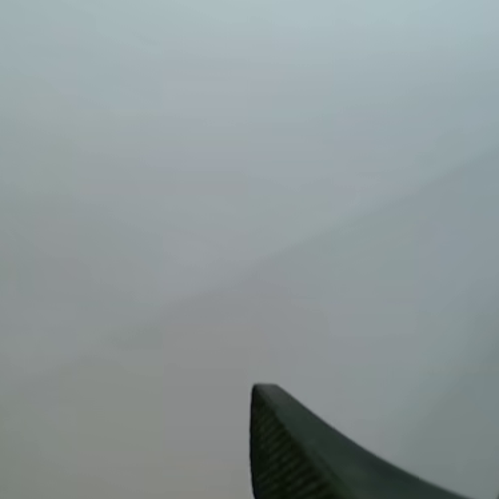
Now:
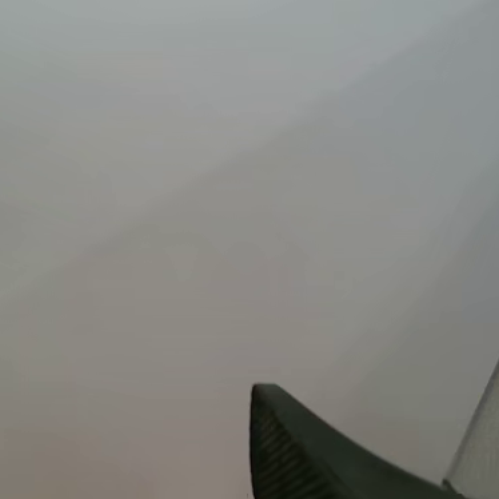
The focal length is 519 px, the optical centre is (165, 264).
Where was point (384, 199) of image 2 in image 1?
[394, 319]
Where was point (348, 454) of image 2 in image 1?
on the gripper
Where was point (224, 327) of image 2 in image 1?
[228, 428]
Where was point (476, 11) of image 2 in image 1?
[487, 159]
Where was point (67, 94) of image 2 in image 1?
[105, 194]
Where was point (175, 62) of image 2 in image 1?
[208, 176]
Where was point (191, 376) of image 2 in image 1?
[189, 475]
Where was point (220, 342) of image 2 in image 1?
[222, 443]
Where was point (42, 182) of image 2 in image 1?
[69, 270]
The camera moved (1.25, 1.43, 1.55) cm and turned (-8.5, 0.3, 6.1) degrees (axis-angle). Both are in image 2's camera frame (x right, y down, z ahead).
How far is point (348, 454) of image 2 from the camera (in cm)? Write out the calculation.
In image 1: it moves with the camera, so can't triangulate
Depth: about 8.0 cm
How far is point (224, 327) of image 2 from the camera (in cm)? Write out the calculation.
In image 1: (228, 428)
Lens distortion: small
Without the rotation = (228, 428) rotated by (8.5, -0.3, -6.1) degrees = (236, 339)
Disparity in x = 236 - 224 = 12 px
Pixels from centre = 236 - 165 = 71 px
Depth = (focal length * move right - pixels from centre * move ahead) / disparity = (519 * 1.25 - 71 * 1.55) / 12 = (648.75 - 110.05) / 12 = 538.7 / 12 = 44.9 cm
